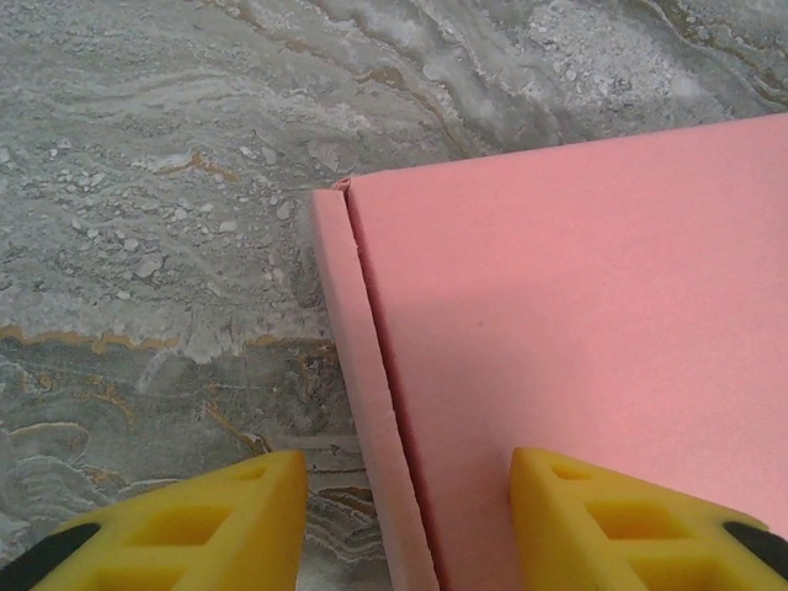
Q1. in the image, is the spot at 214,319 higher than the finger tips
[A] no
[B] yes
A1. B

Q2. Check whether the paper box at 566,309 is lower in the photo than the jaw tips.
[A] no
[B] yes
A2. A

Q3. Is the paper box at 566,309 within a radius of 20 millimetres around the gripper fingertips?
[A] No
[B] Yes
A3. A

